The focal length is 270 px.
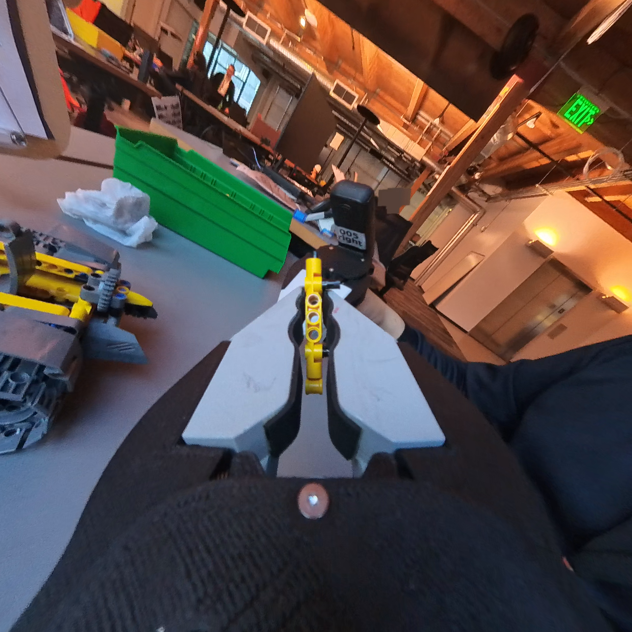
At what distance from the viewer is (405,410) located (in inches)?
2.80

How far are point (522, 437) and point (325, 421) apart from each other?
0.734ft

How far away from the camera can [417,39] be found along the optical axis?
3191 mm

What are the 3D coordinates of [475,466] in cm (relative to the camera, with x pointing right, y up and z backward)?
(3.5, -3.4, -5.9)

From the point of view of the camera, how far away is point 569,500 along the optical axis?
0.756 feet

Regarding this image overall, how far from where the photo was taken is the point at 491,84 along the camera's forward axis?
10.434 feet

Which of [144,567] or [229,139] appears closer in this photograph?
[144,567]

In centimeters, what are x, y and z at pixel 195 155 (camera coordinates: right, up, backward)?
(-25.2, 33.6, -55.6)

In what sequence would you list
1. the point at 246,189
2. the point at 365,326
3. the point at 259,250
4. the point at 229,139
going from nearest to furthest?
the point at 365,326, the point at 259,250, the point at 246,189, the point at 229,139

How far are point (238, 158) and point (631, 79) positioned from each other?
14.095 feet

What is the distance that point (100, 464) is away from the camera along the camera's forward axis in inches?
6.21

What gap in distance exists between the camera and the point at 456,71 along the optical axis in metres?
3.221

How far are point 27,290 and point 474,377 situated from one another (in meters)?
0.526

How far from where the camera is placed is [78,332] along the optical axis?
0.154m

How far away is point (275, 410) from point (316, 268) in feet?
0.262

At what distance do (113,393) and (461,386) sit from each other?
1.473ft

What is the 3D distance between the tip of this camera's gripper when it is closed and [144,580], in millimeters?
127

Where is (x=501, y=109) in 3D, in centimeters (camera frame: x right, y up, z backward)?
(215.1, 239.5, -307.5)

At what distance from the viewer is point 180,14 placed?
4.895 m

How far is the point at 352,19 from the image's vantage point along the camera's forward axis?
3.266 metres

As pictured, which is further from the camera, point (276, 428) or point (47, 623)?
point (276, 428)

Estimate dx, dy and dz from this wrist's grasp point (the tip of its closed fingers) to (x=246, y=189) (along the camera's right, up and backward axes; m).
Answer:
(-0.154, 0.268, -0.440)

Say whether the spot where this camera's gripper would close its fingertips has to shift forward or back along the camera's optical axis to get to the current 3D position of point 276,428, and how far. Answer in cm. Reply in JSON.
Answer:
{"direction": "back", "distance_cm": 8.3}

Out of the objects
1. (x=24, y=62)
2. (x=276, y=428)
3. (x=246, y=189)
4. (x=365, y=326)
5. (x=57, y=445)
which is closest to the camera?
(x=276, y=428)

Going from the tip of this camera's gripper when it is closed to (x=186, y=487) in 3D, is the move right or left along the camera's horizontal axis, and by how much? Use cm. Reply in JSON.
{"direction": "left", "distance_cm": 2.7}

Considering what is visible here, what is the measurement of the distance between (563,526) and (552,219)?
5979 mm

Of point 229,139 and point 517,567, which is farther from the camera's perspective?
point 229,139
